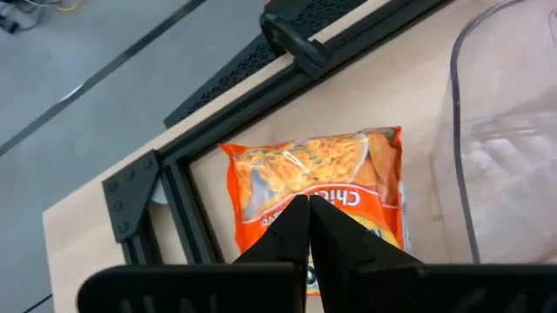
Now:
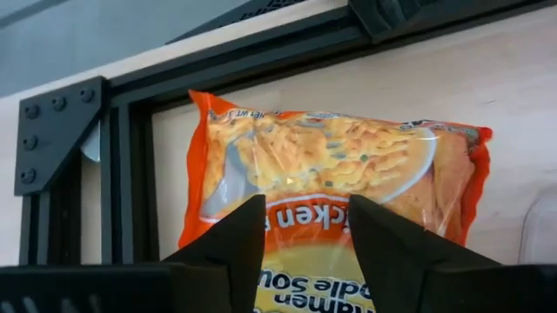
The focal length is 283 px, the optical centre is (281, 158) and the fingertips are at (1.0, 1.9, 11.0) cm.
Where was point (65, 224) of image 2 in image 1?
[152, 255]
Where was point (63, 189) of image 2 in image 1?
[145, 231]
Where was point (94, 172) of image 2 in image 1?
[161, 214]
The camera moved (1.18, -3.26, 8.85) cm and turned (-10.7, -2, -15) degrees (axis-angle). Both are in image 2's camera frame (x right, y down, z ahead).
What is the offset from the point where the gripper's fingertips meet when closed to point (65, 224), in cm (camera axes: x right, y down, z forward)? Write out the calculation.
Match in image 1: (152, 255)
Lens distortion: small
Without the rotation = (152, 255) rotated by (10.7, 2, 15) degrees = (155, 165)
Parallax in x = 155 - 65 = 90 px
Pixels from centre = 155 - 281 = -126 px
Depth = (focal length × move right - pixels from centre × move ahead) / parallax = (283 × 1.18 - (-126) × 8.85) / 90 = (333.94 - (-1115.1)) / 90 = 1449.04 / 90 = 16.1 cm
Right of the camera = (x - centre x) × depth / focal length = (65 - 281) × 16.1 / 283 = -12.3 cm
Down from the camera = (y - centre y) × depth / focal length = (224 - 158) × 16.1 / 283 = 3.8 cm
From the fingertips = (right, down, depth) - fingertips = (-12.3, 3.8, 16.1) - (1.0, 1.9, 11.0) = (-13.3, 1.9, 5.1) cm
Between the fingers? no
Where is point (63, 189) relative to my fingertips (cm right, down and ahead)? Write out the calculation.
Match in image 1: (145, 231)
Lens distortion: small
Without the rotation = (145, 231) rotated by (10.7, 2, 15) degrees = (152, 142)
Parallax in x = 152 - 63 = 89 px
Pixels from centre = 152 - 281 = -129 px
Depth = (focal length × move right - pixels from centre × move ahead) / parallax = (283 × 1.18 - (-129) × 8.85) / 89 = (333.94 - (-1141.65)) / 89 = 1475.59 / 89 = 16.6 cm
Right of the camera = (x - centre x) × depth / focal length = (63 - 281) × 16.6 / 283 = -12.8 cm
Down from the camera = (y - centre y) × depth / focal length = (189 - 158) × 16.6 / 283 = 1.8 cm
From the fingertips = (right, down, depth) - fingertips = (-12.8, 1.8, 16.6) - (1.0, 1.9, 11.0) = (-13.8, -0.1, 5.6) cm
Between the fingers? no
